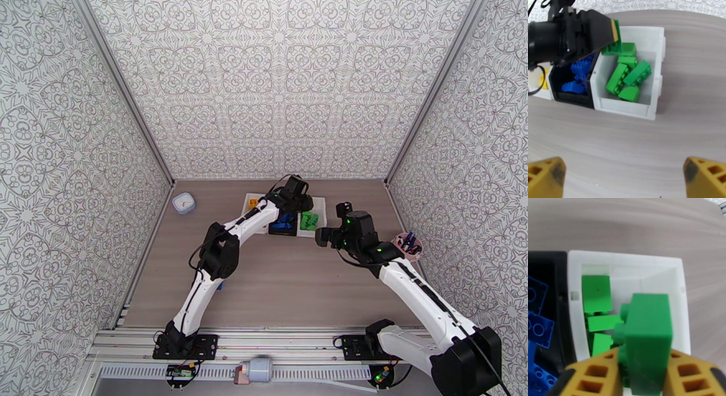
Quick sanity check: is the green lego at [649, 341] closer than 3 inches to the end effector tips?
1. Yes
2. No
1. Yes
